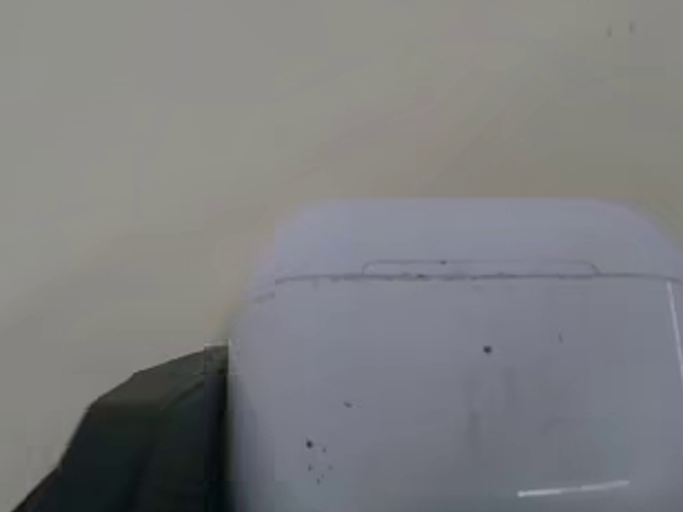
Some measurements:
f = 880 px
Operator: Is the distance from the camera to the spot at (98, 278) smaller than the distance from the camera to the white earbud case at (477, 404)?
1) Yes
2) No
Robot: 2
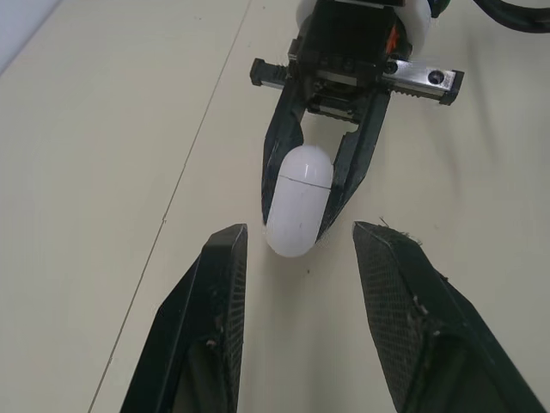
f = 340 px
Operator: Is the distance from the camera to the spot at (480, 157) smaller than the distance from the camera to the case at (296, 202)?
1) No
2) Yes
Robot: 1
